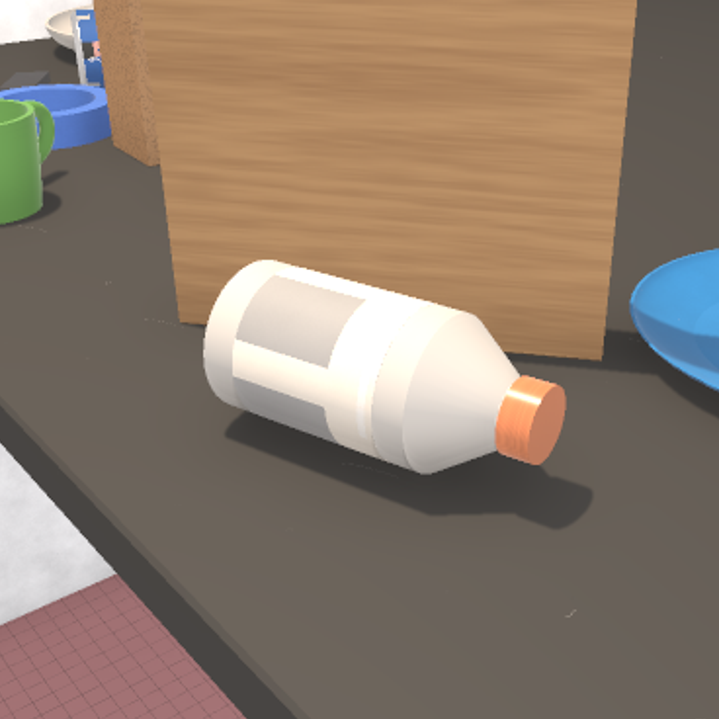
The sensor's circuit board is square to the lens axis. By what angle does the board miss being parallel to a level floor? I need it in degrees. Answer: 62
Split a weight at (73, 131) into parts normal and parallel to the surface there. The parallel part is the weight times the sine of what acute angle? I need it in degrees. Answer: 90
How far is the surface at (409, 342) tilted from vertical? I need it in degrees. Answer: 59
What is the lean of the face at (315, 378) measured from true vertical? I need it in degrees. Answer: 17
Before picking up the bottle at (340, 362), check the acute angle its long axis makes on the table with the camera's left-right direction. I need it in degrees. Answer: 36
